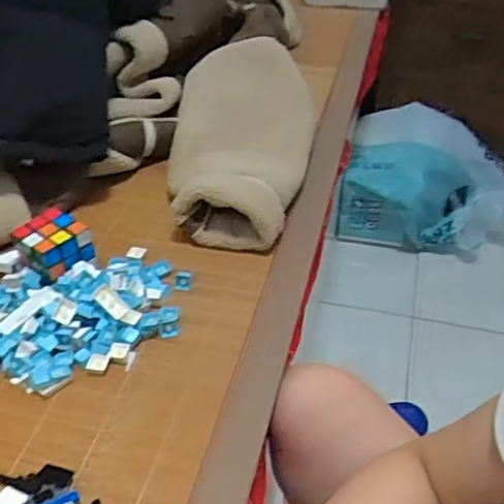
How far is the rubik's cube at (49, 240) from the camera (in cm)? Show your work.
Edges: (26, 262), (87, 228)
Physical size ≈ 7.7 cm
Apparent size = √((87 − 26)² + (262 − 228)²) = 70 px
Focal length ≈ 590 px
Distance from the camera = focal length × physical size / apparent size = 590 × 7.7 / 70 = 64.9 cm
